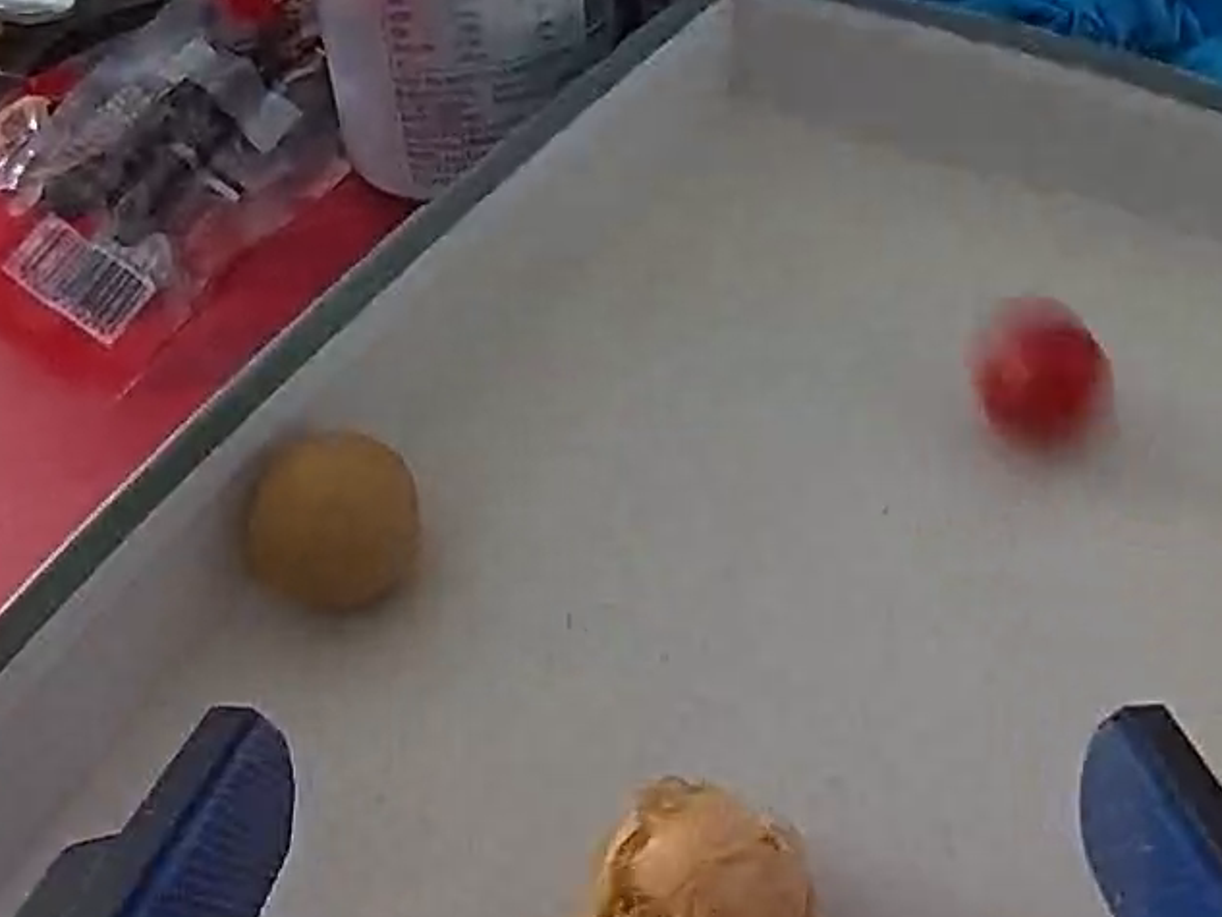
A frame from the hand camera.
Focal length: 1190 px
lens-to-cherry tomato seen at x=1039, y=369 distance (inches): 7.4
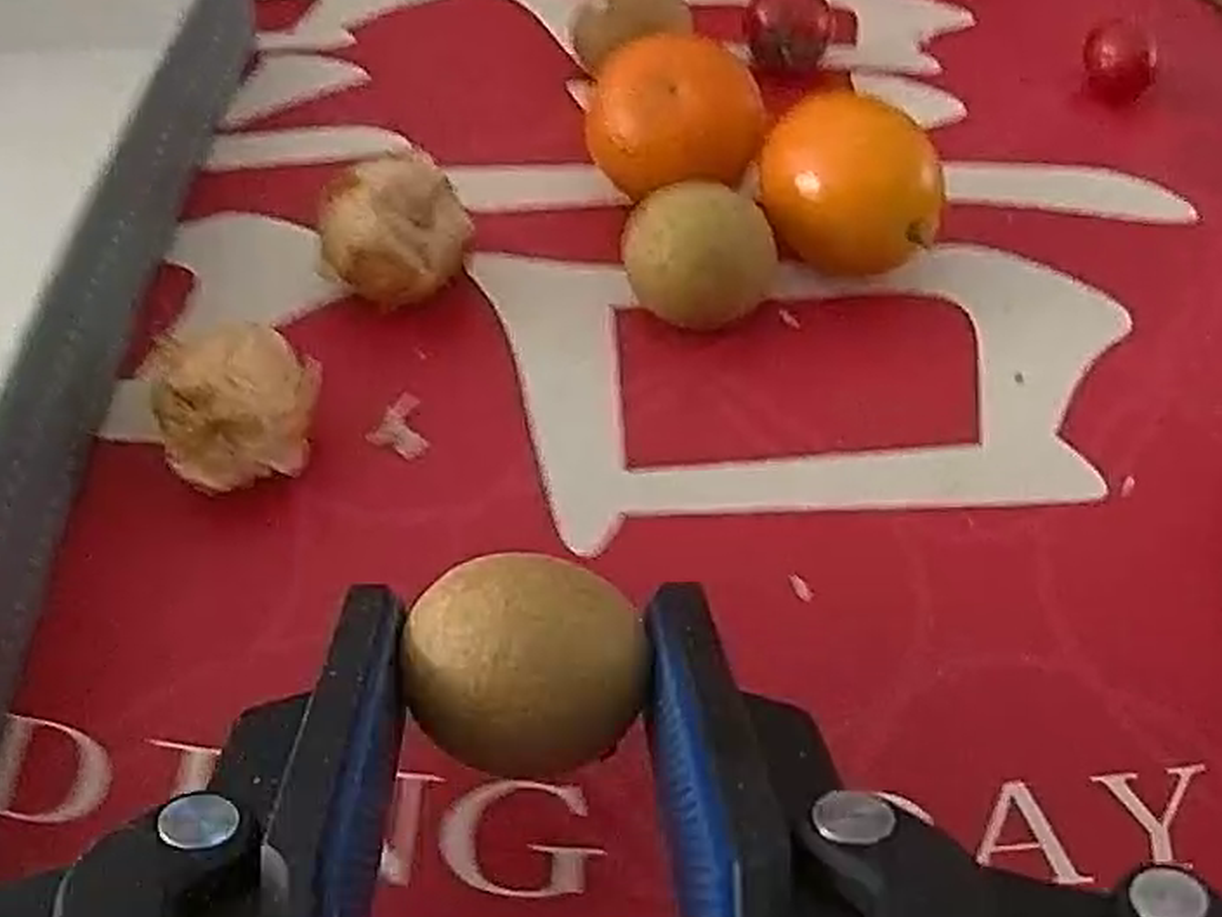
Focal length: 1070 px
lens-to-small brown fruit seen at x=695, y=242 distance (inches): 7.1
